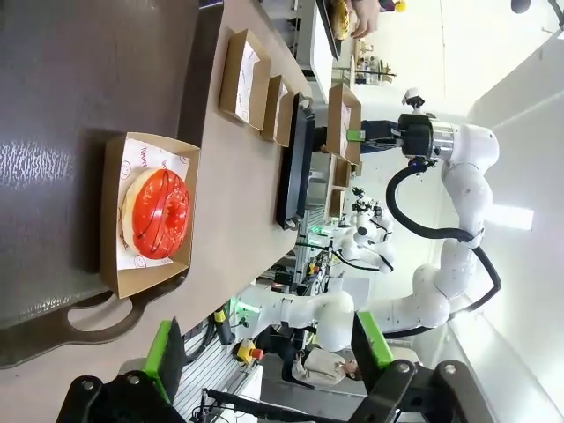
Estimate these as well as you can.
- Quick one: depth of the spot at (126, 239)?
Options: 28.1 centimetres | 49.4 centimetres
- 28.1 centimetres
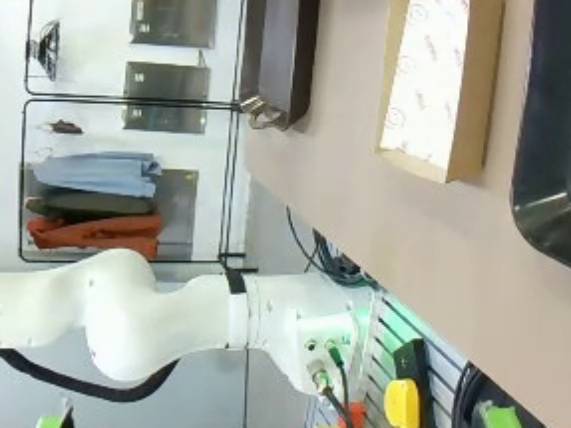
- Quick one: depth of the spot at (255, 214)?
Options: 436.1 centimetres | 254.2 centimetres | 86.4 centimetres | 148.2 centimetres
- 436.1 centimetres
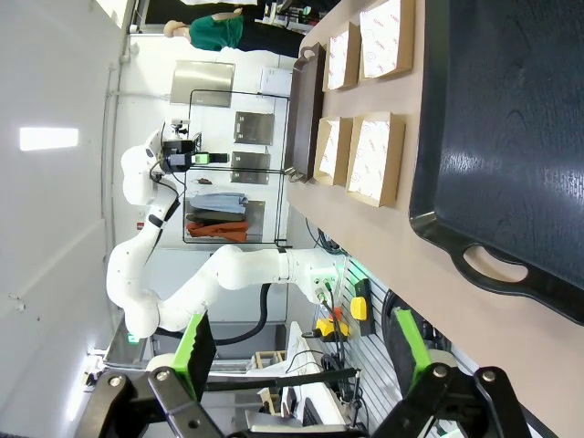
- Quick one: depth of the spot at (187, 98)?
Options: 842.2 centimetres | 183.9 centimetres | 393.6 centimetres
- 393.6 centimetres
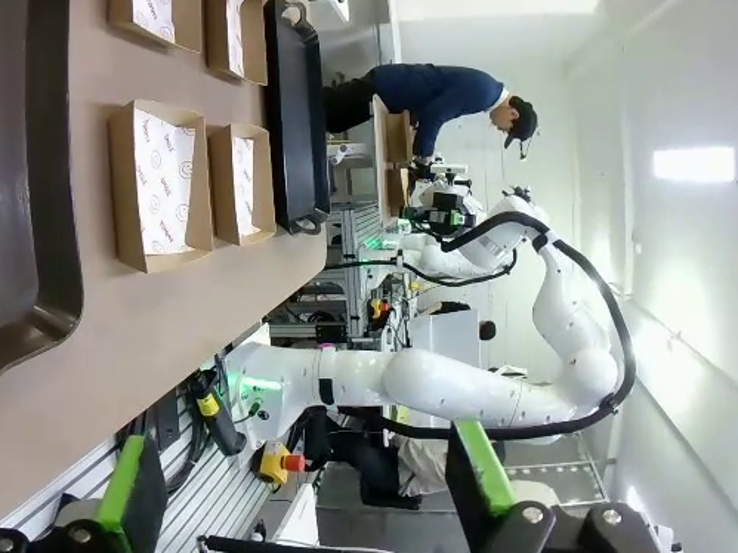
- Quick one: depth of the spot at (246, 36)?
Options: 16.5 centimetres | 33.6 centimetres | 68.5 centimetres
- 68.5 centimetres
